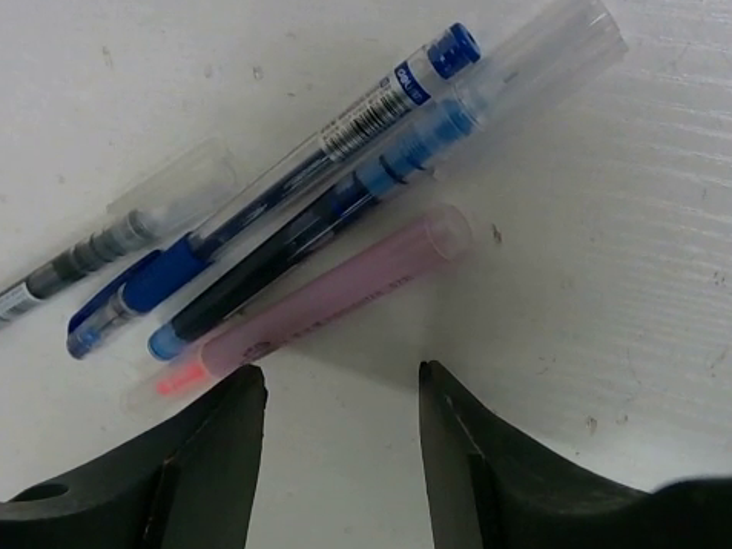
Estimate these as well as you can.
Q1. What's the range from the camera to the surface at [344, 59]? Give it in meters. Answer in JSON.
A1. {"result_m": 0.130}

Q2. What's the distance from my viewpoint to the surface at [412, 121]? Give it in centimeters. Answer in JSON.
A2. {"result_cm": 12.7}

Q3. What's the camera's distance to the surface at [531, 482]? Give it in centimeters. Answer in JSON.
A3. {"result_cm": 7.4}

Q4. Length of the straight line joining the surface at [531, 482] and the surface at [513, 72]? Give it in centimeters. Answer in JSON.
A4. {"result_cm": 7.9}

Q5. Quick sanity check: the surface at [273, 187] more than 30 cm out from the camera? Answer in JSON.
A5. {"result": false}

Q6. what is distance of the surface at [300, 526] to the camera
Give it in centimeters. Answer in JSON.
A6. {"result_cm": 18.3}

